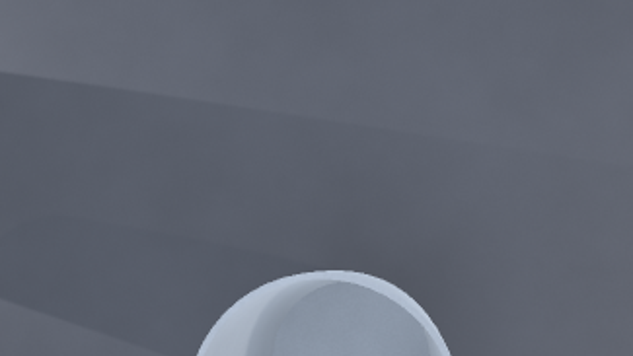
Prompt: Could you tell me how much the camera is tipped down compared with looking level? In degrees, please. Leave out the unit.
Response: 81

